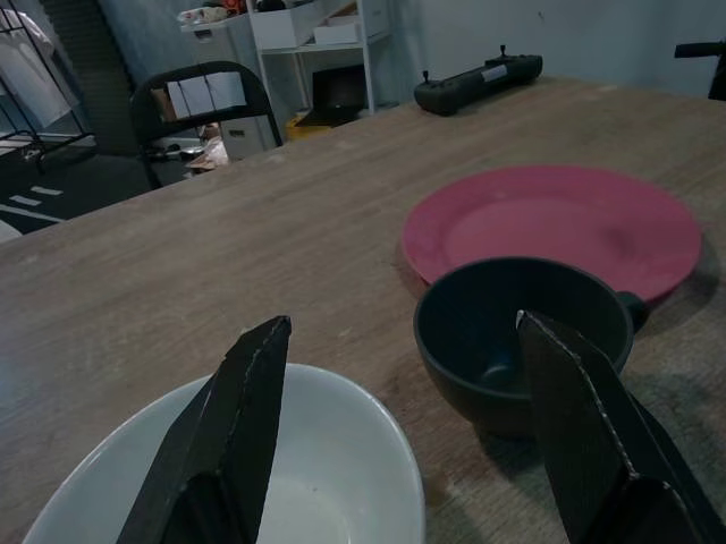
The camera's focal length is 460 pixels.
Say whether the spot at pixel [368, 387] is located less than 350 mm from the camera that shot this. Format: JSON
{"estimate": true}
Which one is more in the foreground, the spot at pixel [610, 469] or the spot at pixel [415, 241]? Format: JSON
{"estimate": "spot at pixel [610, 469]"}
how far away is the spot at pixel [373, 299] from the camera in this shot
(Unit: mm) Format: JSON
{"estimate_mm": 343}
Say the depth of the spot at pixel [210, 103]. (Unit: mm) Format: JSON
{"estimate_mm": 1339}
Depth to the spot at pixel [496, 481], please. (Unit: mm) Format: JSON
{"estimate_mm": 213}
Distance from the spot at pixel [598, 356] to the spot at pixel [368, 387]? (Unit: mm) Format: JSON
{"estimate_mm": 201}
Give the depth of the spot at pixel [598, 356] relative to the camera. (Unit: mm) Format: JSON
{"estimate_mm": 84}
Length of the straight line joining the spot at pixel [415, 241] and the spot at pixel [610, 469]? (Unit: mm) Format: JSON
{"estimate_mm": 315}
